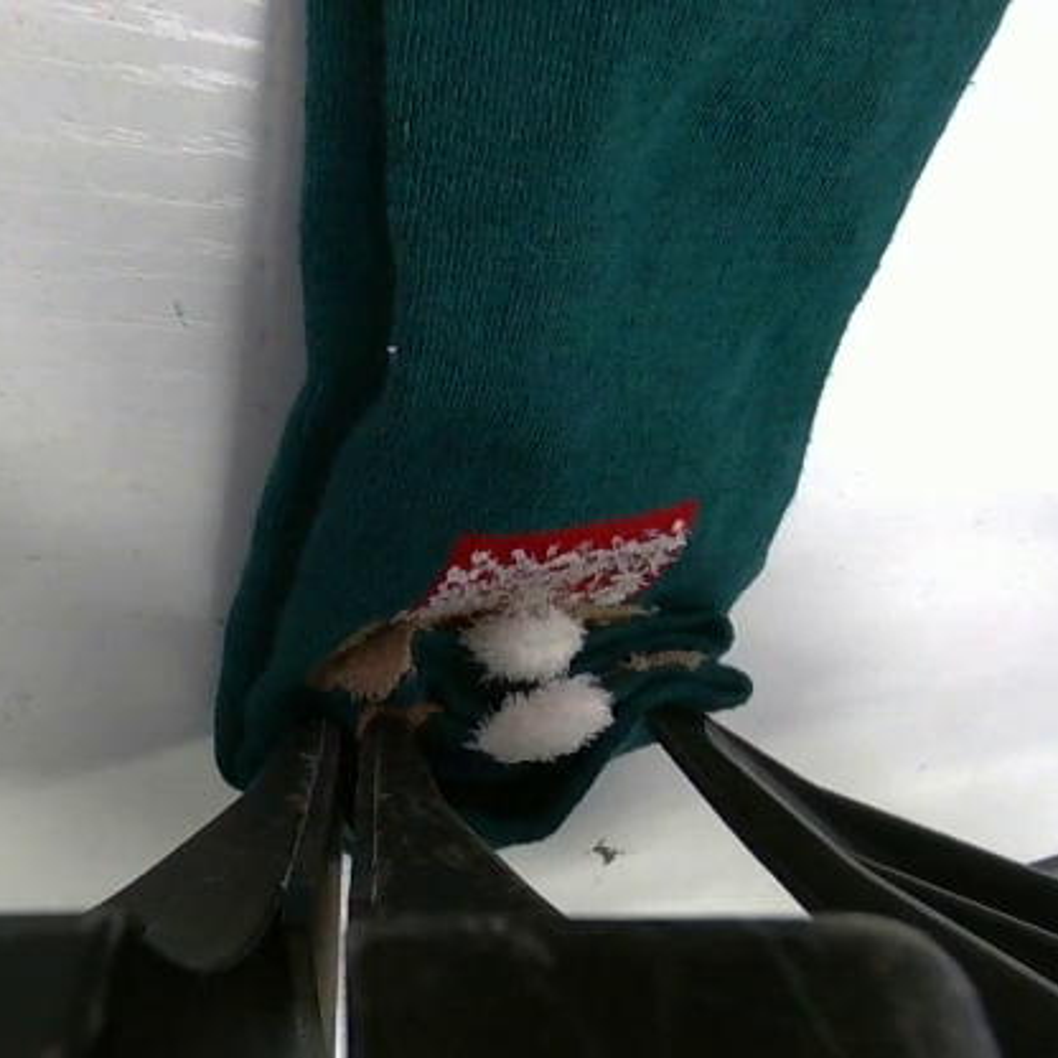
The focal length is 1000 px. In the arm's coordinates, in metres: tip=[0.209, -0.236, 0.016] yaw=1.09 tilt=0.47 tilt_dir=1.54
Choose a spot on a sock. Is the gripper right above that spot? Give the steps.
Sock: at (598, 222)
Going straight down, the gripper lands at: (329, 691)
Gap right in the picture ≈ 0.029 m
Gap up in the picture ≈ 0.073 m
Picture right, in the arm's axes = (cos(yaw), sin(yaw)) = (cos(1.09), sin(1.09)) = (0.462, 0.887)
Picture up, in the arm's axes = (-sin(yaw), cos(yaw)) = (-0.887, 0.462)
Move = gap right · picture right + gap up · picture up = 0.029 · (0.462, 0.887) + 0.073 · (-0.887, 0.462) = (-0.051, 0.059) m
New position = tip + move = (0.209, -0.236) + (-0.051, 0.059) = (0.158, -0.177) m
Distance to move = √((-0.051)² + 0.059²) = 0.078 m
Lined up (within 0.02 m)? 0.078 ≥ 0.02, so no
